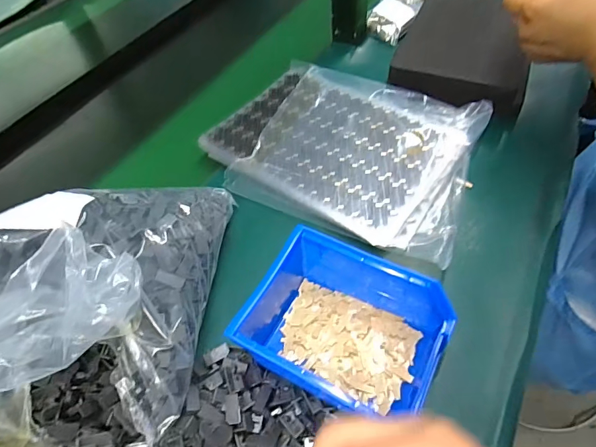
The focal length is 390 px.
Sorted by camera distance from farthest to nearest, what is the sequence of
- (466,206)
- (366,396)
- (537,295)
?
(466,206) → (537,295) → (366,396)

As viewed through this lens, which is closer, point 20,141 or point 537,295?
point 537,295

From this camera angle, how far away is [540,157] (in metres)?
0.477

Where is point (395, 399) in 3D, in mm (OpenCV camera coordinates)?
(74, 133, 298)

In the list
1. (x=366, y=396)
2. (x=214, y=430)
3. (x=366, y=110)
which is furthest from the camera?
(x=366, y=110)

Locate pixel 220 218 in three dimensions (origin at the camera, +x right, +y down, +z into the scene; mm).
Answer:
(-74, -5, 378)

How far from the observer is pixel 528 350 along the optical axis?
31.5cm

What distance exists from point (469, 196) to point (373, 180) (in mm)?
104

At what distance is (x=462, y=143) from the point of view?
448 millimetres

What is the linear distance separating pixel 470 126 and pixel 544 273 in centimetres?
19.3

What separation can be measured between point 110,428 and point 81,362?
0.190ft

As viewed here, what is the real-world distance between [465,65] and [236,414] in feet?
1.578

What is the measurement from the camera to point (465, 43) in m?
0.536

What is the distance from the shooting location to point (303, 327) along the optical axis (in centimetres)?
33.8

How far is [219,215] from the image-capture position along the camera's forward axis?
0.379 m

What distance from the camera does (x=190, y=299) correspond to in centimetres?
30.4

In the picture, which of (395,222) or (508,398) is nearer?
(508,398)

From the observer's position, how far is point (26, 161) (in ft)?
1.746

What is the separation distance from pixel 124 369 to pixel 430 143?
1.232ft

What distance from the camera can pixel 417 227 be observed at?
39.7 centimetres

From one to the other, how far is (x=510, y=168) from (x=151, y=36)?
65.0 centimetres

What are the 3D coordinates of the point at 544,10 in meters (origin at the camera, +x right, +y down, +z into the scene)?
(0.233, -0.202, 0.372)

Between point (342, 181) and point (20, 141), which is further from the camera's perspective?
point (20, 141)
